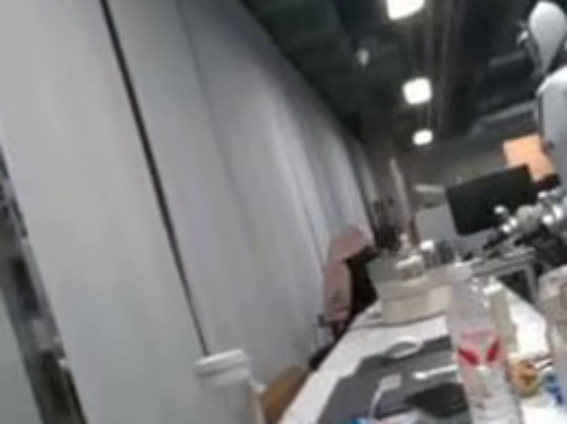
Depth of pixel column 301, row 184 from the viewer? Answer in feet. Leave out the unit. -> 20.6
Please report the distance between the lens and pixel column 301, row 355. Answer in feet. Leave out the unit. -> 15.0
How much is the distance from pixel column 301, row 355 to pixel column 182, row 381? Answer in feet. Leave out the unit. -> 6.0
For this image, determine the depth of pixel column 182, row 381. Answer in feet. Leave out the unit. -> 9.2
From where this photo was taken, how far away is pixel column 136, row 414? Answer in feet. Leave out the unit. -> 7.9
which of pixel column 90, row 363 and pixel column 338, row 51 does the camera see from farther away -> pixel column 338, row 51
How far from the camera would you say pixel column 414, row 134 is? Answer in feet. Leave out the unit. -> 24.3
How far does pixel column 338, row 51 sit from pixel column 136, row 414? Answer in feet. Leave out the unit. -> 18.5
